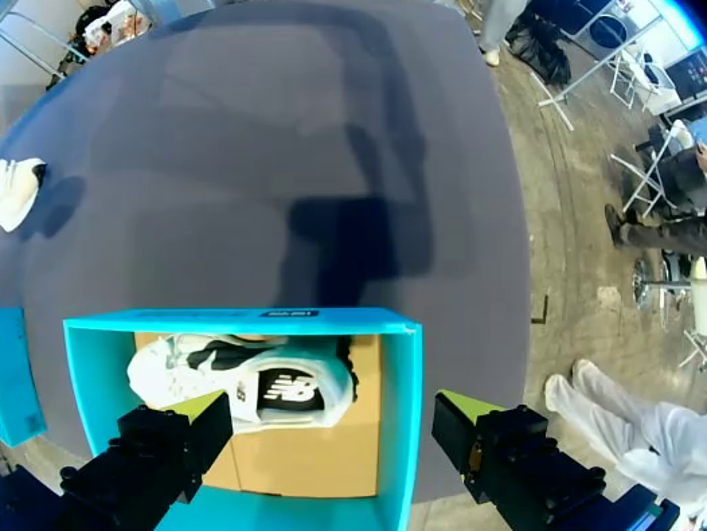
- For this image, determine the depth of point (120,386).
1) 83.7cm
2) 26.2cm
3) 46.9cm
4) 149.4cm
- 2) 26.2cm
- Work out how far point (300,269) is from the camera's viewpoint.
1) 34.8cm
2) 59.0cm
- 1) 34.8cm
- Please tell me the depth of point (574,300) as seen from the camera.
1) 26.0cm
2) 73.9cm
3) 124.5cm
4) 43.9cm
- 3) 124.5cm
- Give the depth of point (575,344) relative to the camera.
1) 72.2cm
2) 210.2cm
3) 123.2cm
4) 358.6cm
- 3) 123.2cm
